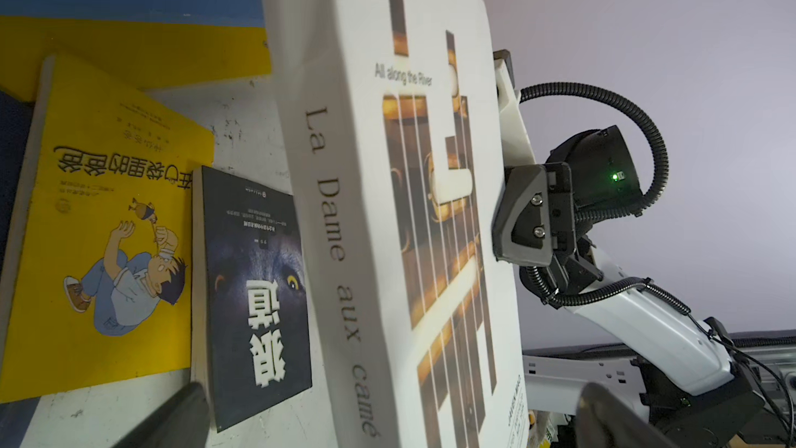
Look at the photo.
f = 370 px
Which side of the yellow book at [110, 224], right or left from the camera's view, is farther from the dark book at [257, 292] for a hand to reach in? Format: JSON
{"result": "left"}

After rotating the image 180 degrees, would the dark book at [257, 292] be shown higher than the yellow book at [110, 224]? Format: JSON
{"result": "yes"}

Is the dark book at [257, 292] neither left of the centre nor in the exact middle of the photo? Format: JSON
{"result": "no"}

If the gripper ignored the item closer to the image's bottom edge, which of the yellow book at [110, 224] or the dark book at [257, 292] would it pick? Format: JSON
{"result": "the yellow book"}

